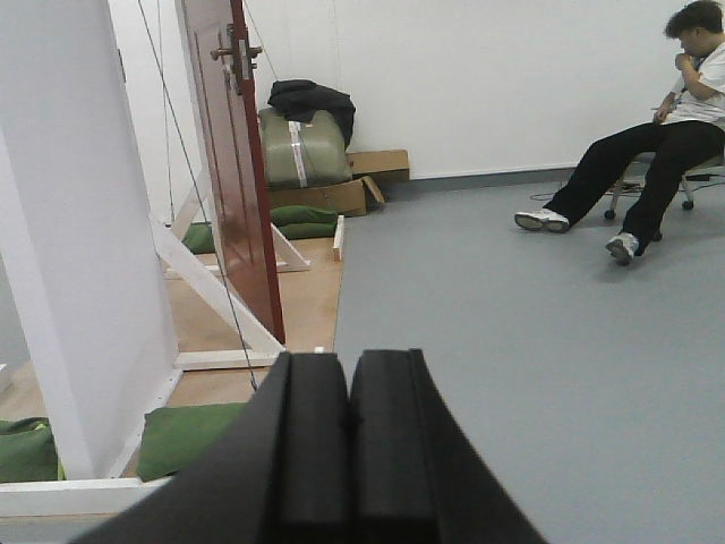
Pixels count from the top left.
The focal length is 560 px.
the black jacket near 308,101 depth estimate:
3.81 m.
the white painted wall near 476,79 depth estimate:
3.98 m.
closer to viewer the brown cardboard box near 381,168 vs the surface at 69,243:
The surface at 69,243.
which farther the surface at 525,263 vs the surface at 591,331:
The surface at 525,263.
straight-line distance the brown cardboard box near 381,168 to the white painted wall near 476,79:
0.93 m.
